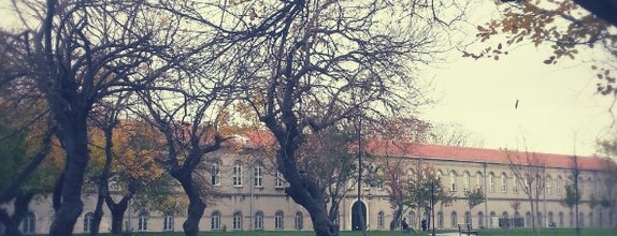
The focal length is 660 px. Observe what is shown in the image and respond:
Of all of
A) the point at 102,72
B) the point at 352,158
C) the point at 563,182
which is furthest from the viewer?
the point at 352,158

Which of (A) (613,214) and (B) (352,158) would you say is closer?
(A) (613,214)

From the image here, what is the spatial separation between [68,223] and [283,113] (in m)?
8.14

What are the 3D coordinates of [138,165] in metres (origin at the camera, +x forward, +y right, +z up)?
(32.26, -8.39, -2.36)

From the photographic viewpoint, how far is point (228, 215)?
70241mm

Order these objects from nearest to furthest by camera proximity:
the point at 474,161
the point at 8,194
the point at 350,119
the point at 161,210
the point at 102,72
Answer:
the point at 8,194, the point at 102,72, the point at 350,119, the point at 161,210, the point at 474,161

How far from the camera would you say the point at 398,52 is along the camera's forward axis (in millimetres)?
17215

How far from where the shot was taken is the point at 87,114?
16.8 meters

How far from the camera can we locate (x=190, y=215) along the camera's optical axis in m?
33.1

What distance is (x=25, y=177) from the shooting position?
6.13m

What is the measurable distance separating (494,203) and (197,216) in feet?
142

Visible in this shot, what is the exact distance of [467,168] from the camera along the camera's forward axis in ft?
222

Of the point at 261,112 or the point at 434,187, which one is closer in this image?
the point at 261,112

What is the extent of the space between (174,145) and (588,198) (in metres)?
19.0

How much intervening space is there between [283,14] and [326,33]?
3913mm

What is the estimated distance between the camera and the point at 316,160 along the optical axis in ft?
123

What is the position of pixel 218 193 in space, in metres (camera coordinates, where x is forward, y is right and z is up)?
(62.05, -8.50, -7.18)

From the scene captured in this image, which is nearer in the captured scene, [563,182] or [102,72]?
[563,182]

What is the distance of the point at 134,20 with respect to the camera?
39.5ft

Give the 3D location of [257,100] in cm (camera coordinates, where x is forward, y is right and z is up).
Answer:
(1906, -148, 52)

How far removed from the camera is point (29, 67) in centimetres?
772

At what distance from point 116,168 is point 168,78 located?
23.2 metres

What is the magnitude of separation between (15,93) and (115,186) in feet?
136
